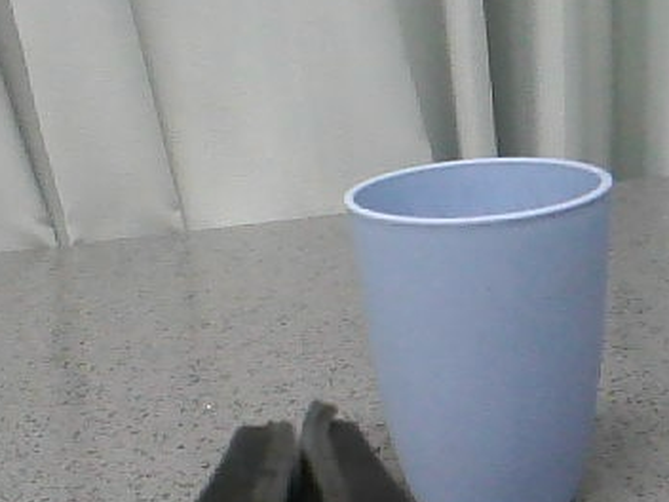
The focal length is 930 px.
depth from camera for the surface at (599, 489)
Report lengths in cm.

30.9

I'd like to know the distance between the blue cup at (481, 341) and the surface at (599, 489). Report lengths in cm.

8.7

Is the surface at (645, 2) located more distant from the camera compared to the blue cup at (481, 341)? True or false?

true

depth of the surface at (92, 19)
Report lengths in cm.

62.2

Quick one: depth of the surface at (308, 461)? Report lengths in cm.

10.7

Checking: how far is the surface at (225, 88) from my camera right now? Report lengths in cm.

65.4

